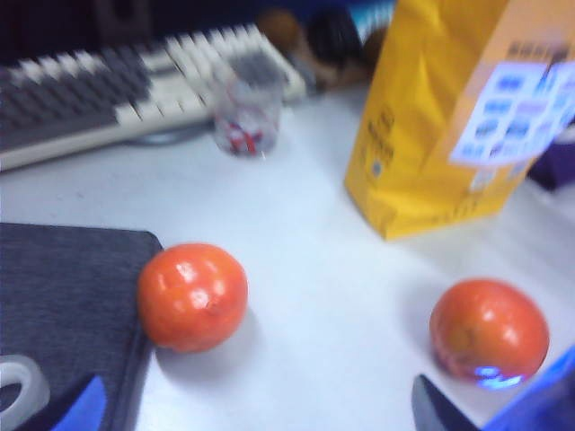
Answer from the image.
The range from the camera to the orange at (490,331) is 26.6 cm.
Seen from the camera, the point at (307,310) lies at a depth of 34.2 cm.
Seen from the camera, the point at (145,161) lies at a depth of 45.6 cm.
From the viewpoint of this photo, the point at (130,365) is 27.3 cm away.
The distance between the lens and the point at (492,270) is 39.4 cm.
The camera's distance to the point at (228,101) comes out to 43.1 cm.
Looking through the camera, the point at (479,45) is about 25.6 cm away.
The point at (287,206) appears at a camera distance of 42.9 cm.
